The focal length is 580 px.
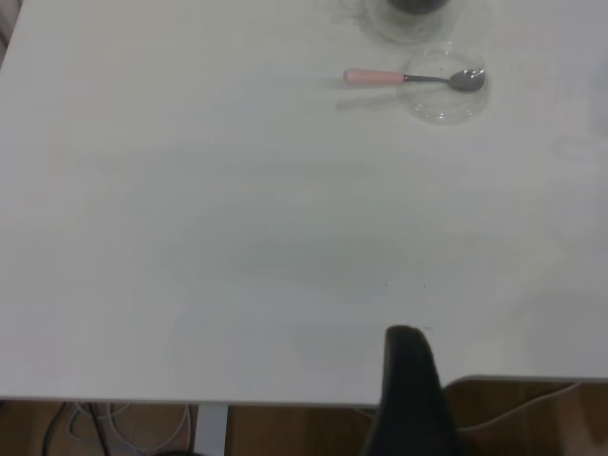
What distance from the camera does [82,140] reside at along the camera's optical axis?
55.0 centimetres

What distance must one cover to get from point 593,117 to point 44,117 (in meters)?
0.52

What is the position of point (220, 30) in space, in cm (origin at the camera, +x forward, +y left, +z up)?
(61.0, 9.3, 21.3)

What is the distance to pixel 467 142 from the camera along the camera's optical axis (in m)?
0.55

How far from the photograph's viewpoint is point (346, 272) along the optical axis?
1.620 feet

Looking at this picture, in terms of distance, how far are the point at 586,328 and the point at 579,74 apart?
264 mm

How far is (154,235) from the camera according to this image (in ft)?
1.67

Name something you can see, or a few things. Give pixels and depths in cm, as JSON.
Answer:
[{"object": "spoon", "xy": [408, 77], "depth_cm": 58.2}]

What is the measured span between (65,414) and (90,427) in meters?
0.07

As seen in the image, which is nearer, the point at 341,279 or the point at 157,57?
the point at 341,279

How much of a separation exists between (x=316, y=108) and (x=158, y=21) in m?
0.20

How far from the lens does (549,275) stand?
19.40 inches

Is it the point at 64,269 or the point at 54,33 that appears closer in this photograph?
the point at 64,269

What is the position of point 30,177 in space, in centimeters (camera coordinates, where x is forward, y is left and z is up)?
(53.2, 25.3, 5.2)

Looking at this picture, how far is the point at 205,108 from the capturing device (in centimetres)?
56.7

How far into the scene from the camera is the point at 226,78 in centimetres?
58.3

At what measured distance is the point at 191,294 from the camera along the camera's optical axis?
485 mm

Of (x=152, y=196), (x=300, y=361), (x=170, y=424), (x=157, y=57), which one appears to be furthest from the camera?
(x=170, y=424)
